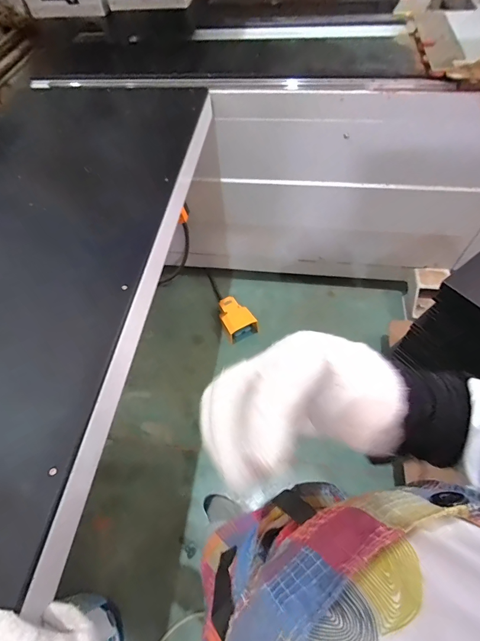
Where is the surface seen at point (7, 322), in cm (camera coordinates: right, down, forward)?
(-39.5, 0.3, 56.9)

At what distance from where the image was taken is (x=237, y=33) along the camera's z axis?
115.4 cm

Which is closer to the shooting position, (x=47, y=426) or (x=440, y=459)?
(x=440, y=459)

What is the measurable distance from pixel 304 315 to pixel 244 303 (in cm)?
30.7

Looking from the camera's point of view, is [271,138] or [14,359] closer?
[14,359]

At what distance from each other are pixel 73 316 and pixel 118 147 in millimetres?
516

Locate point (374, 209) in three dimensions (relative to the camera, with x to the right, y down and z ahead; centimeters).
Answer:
(54.4, -45.1, 135.9)

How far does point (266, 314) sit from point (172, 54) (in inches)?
42.95

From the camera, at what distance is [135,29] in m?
1.063

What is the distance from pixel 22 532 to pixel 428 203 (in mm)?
1495

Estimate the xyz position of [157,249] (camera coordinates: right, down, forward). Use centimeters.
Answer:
(-16.3, -14.1, 66.2)

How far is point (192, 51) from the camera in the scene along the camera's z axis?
1112mm

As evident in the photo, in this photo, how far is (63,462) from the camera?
1.451ft

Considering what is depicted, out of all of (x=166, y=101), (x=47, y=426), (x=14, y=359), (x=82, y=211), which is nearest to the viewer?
(x=47, y=426)

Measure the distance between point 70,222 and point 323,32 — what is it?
3.776 ft

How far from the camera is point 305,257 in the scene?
63.17 inches

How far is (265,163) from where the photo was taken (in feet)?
4.076

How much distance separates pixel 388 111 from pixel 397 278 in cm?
80.8

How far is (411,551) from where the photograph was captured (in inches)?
8.34

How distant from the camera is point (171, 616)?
1.026m

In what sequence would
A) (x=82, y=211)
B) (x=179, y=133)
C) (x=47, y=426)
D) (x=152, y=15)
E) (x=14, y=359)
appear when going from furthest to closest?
(x=152, y=15), (x=179, y=133), (x=82, y=211), (x=14, y=359), (x=47, y=426)

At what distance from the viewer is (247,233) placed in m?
1.496

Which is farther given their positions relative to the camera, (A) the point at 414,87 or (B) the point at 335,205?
(B) the point at 335,205
